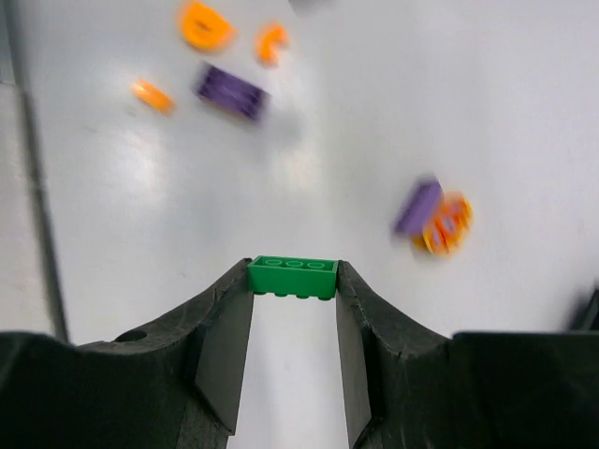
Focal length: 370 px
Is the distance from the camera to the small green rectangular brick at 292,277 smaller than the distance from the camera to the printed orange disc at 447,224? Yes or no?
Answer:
Yes
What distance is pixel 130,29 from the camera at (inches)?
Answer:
13.6 inches
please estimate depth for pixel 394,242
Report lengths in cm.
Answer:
38.0 centimetres
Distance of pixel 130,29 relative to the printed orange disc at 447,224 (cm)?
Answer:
36.3 centimetres
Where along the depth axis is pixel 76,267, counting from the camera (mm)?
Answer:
338 millimetres
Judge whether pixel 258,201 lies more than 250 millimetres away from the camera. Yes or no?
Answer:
Yes
